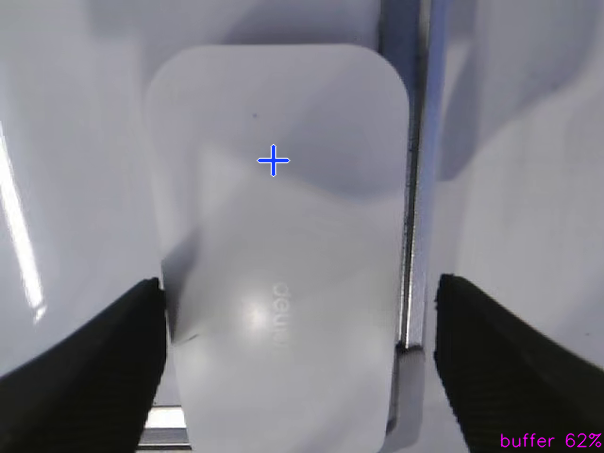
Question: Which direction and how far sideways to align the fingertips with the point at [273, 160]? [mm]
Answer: 6 mm to the left, roughly.

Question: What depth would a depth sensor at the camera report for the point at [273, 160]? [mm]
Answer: Its depth is about 109 mm.

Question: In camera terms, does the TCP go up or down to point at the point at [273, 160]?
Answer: In the picture, up.

